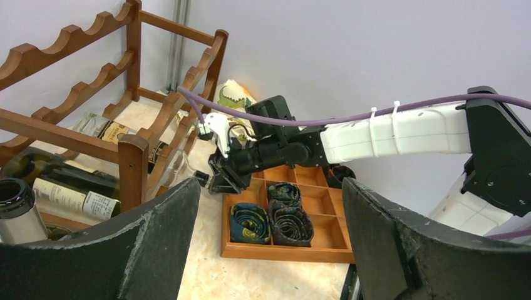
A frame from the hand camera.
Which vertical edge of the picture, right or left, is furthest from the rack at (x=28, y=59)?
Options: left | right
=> right
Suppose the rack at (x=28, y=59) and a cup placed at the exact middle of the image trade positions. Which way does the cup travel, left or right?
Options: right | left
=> left
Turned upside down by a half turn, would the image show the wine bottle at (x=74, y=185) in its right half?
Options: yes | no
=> yes
